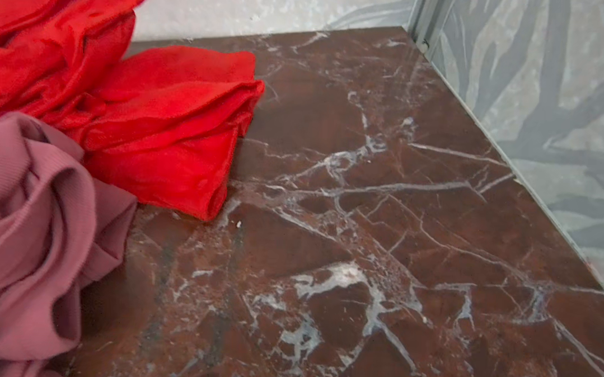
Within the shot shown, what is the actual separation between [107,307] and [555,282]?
31.1cm

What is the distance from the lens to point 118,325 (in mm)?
224

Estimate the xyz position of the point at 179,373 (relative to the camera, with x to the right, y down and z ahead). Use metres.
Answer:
(-0.075, 0.105, 0.213)

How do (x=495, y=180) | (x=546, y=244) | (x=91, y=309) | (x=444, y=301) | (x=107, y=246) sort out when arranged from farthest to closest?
(x=495, y=180), (x=546, y=244), (x=444, y=301), (x=107, y=246), (x=91, y=309)

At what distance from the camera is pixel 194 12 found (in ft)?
1.577

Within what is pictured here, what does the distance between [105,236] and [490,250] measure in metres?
0.285

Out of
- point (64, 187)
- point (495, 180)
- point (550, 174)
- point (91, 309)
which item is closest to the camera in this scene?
point (64, 187)

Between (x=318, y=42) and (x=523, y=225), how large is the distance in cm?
29.1

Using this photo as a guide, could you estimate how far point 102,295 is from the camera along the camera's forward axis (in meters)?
0.235

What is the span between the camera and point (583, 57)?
381mm

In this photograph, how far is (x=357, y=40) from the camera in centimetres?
49.7

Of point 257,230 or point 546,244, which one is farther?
point 546,244

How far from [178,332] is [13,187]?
0.416ft

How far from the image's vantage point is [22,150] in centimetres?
19.4

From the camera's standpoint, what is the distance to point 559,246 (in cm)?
32.3

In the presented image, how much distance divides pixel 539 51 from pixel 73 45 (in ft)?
1.391

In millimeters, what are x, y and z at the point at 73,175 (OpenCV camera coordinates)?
(-132, -7, 198)

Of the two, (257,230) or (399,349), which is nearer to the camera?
(399,349)

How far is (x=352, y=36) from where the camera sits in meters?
0.504

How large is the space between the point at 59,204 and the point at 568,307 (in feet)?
1.115

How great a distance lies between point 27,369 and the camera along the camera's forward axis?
0.176 meters

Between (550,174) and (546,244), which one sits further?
(550,174)

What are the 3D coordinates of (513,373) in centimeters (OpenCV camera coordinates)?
(12.4, 10.6, 25.1)
